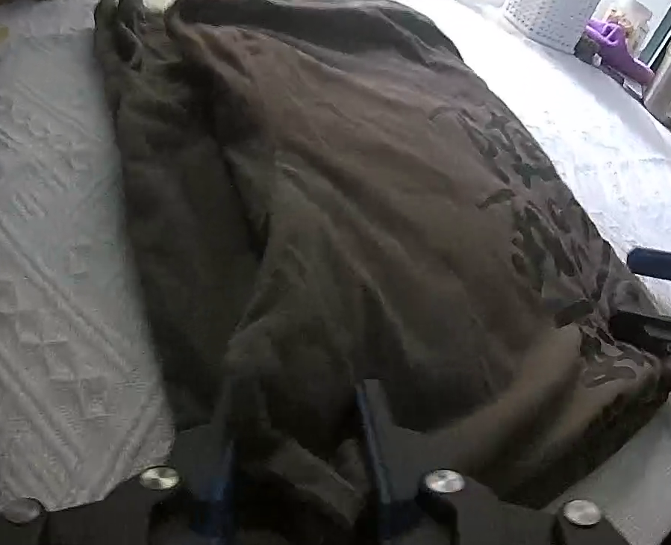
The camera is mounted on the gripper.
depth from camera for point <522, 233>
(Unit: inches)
Depth: 8.0 in.

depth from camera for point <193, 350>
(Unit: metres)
Looks like 0.133 m.

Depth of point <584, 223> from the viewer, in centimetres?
Roughly 24.7 cm.

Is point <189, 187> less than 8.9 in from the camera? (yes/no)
yes

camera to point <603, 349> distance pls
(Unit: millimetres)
Roughly 192 mm.

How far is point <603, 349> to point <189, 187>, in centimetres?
Close to 19.8 cm.

